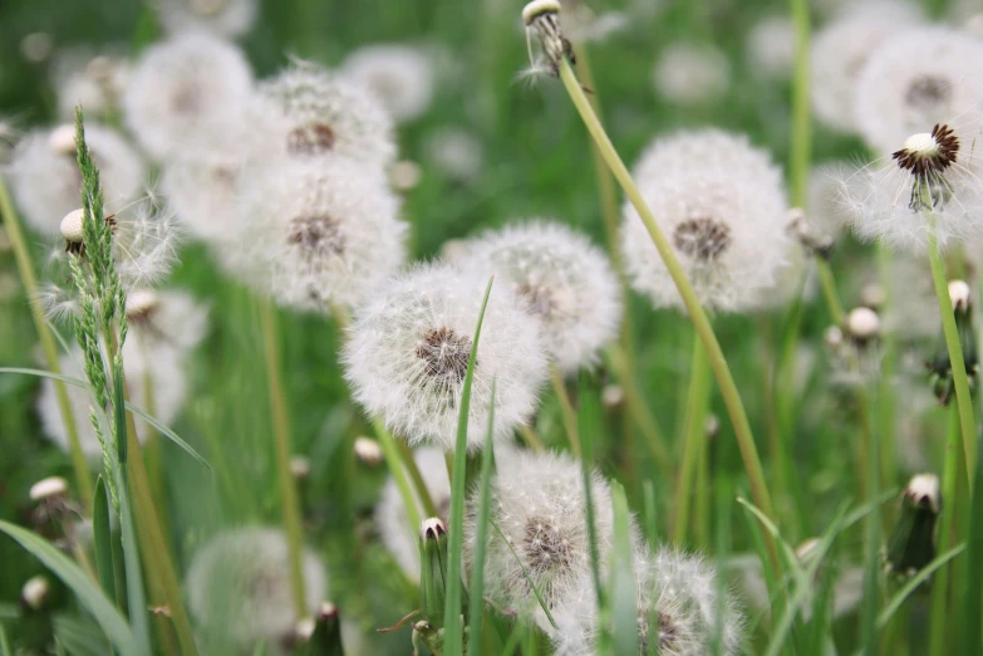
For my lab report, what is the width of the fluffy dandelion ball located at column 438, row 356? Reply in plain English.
Somewhere near 4.6 cm.
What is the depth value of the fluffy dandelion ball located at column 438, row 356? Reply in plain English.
Roughly 31.9 cm.
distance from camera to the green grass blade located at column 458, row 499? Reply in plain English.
About 28.6 cm.
